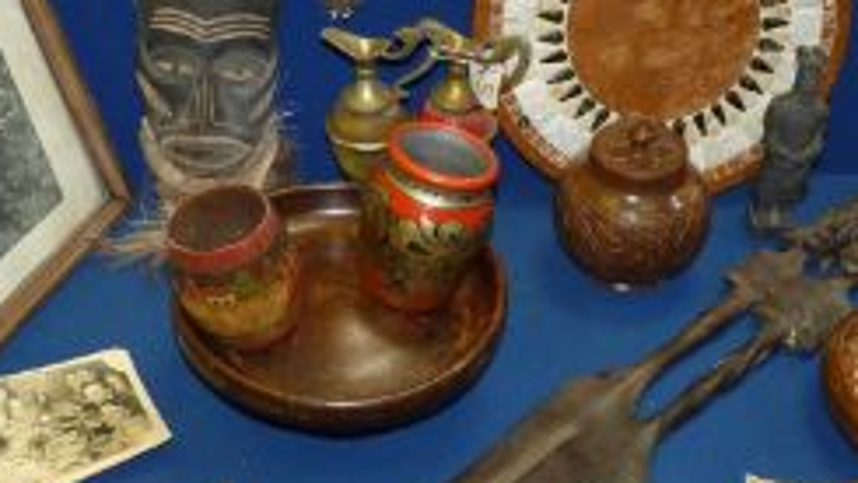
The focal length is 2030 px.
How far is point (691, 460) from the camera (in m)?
1.276
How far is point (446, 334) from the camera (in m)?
1.311
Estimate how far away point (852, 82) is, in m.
1.478
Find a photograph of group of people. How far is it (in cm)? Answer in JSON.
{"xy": [12, 439], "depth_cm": 126.7}
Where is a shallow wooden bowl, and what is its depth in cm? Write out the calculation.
Location: (351, 334)
Opposite edges: (180, 348), (502, 323)
Size in pixels = √((502 − 180)² + (348 − 323)²) = 323 px
Actual size ≈ 20.7 cm
Distance = focal length × actual size ÷ size in pixels = 2030 × 20.7 ÷ 323 = 130.1 cm
